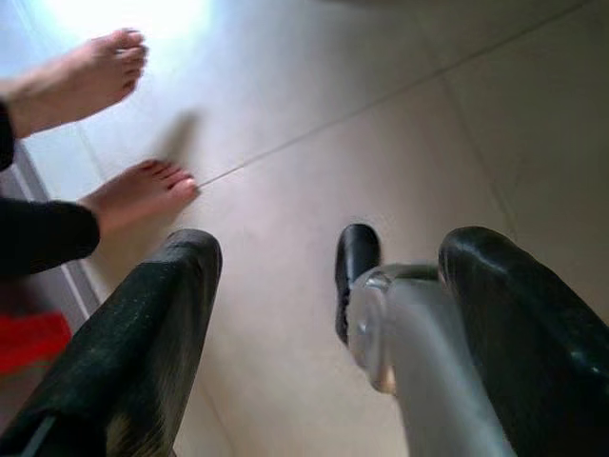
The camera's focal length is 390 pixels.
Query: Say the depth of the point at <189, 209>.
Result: 0.638 m
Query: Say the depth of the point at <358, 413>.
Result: 0.649 m
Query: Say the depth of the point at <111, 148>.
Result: 0.637 m
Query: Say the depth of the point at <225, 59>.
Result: 0.620 m
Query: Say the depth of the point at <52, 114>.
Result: 0.497 m
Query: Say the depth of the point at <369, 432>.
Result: 0.648 m
